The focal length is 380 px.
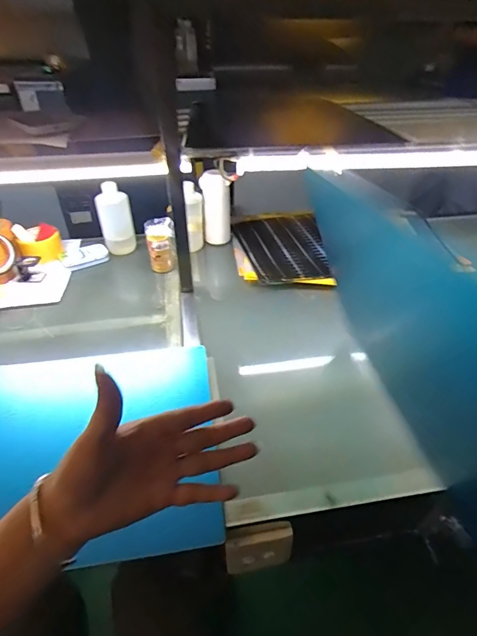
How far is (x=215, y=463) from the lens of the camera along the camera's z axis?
0.333m

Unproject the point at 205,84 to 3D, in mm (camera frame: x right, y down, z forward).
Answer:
(-133, -939, 1538)

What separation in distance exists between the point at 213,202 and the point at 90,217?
1.022 m

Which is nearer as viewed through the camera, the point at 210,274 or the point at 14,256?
the point at 14,256

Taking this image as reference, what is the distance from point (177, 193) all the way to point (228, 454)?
512 millimetres

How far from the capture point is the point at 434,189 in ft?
5.550

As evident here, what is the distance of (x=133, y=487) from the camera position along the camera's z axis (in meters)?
0.299

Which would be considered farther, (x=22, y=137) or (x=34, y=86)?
(x=34, y=86)

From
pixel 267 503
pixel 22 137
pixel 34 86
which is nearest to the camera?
pixel 267 503

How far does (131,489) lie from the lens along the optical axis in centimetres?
29.9

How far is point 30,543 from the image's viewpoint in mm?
286

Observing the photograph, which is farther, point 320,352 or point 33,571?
point 320,352

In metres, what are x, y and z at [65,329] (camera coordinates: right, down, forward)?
(-0.335, 0.022, 0.741)

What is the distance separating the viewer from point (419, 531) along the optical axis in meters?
0.546

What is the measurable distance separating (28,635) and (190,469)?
0.365 meters

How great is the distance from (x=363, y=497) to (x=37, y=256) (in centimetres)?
80.8

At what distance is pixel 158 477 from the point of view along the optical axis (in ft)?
1.014

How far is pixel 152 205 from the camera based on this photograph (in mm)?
944

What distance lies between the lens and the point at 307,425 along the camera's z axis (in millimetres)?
928

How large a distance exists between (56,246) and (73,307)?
0.163 metres

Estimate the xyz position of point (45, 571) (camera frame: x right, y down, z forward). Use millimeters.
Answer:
(-143, 189, 284)

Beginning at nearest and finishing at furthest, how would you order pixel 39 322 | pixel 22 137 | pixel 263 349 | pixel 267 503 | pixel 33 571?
pixel 33 571 < pixel 267 503 < pixel 22 137 < pixel 39 322 < pixel 263 349

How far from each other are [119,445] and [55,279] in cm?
66.9
